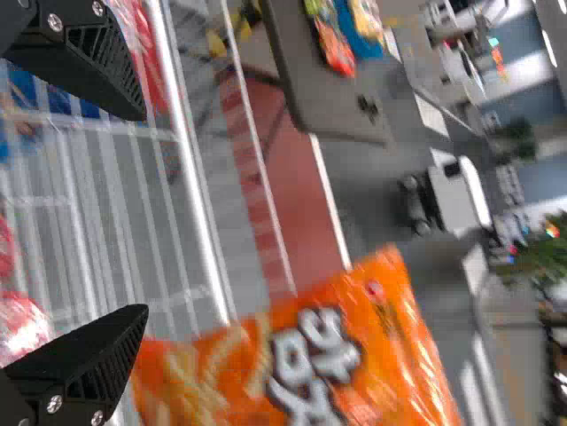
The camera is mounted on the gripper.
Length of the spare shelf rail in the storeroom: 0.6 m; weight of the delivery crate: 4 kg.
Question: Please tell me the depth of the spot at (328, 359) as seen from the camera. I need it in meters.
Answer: Approximately 0.252 m.

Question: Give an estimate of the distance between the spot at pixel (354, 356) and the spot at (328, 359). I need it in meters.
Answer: The distance is about 0.020 m.

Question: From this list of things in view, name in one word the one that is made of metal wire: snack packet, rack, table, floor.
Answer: Rack

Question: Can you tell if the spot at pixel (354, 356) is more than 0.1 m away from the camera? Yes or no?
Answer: yes

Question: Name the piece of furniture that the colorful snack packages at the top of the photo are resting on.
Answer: A grey table

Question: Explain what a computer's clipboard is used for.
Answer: It temporarily holds copied or cut data so that it can be pasted elsewhere.

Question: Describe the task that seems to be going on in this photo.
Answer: A gripper seems to be handling packaged snacks at a wire rack or basket.

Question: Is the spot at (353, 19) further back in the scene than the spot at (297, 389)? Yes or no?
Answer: yes

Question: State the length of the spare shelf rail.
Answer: The spare shelf rail is 0.6 m long.

